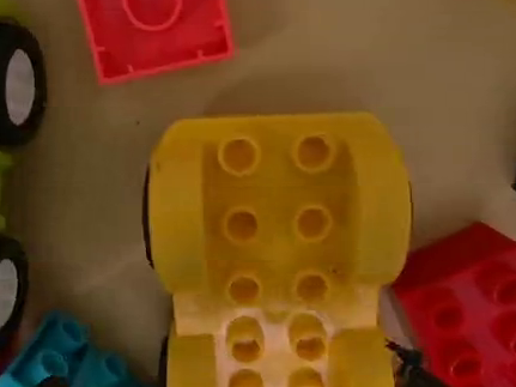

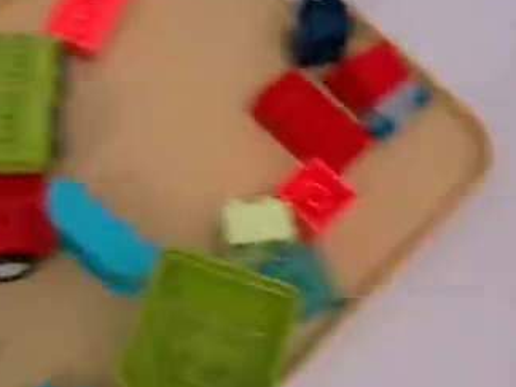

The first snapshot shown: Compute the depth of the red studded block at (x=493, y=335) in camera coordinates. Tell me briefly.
12.3 centimetres, roughly.
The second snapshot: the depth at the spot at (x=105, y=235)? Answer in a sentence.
That's 27.8 centimetres.
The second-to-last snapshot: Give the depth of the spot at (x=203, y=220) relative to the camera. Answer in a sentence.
The depth is 9.7 centimetres.
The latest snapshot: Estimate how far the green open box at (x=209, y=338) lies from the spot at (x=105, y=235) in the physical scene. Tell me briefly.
Close to 6.6 centimetres.
